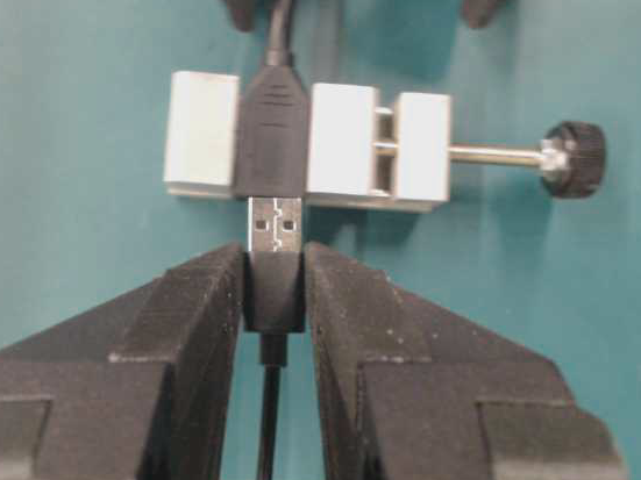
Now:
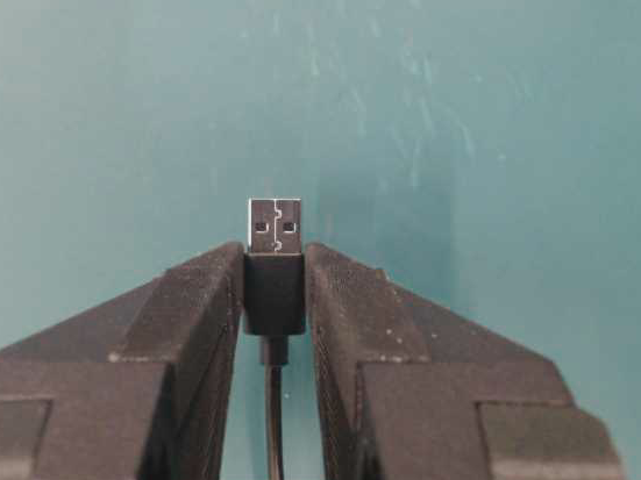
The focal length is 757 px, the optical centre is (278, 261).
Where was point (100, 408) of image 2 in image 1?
on the gripper
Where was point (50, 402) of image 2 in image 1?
on the gripper
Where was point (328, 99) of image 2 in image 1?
out of view
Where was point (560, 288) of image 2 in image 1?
out of view
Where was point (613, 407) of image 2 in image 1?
out of view
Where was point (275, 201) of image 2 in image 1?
moved
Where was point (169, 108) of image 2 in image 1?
out of view
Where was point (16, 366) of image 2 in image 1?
on the gripper
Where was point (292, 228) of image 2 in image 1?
moved
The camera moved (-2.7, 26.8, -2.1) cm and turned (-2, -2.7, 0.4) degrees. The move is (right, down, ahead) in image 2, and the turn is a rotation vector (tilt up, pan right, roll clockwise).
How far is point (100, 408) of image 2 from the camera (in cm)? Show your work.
In image 1: it moves with the camera, so can't triangulate
Estimated depth ≈ 7.4 cm
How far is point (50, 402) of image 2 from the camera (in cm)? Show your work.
In image 1: it moves with the camera, so can't triangulate
Estimated depth ≈ 7.5 cm
